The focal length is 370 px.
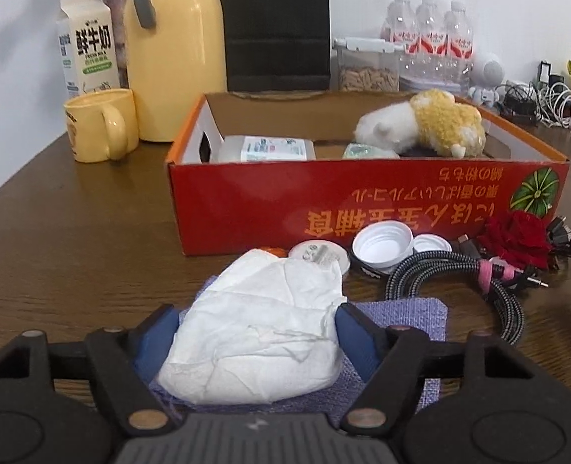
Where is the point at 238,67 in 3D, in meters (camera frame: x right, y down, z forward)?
(-0.074, -0.268, 0.564)

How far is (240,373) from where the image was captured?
12.8 centimetres

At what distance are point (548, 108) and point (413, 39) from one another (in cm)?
37.4

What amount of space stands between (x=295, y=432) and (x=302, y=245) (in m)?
0.191

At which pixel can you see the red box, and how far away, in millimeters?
[366,205], 248 millimeters

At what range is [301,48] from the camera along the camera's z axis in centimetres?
55.1

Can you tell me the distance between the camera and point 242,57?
55.6 centimetres

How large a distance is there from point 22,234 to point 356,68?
0.530 m

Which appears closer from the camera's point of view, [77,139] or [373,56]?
[77,139]

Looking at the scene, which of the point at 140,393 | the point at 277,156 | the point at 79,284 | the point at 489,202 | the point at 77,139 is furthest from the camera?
the point at 77,139

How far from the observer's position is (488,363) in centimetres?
8.2

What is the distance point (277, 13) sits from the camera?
0.520 m

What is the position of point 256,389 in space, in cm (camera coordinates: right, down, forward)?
(-1.0, 5.7, 12.6)

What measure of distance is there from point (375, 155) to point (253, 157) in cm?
9.9

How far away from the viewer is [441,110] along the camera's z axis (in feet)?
1.068

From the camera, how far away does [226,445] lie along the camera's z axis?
0.053m

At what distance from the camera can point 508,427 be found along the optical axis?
2.00 inches

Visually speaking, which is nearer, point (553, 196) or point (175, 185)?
point (175, 185)

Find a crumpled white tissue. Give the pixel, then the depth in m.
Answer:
(261,335), 0.140 m
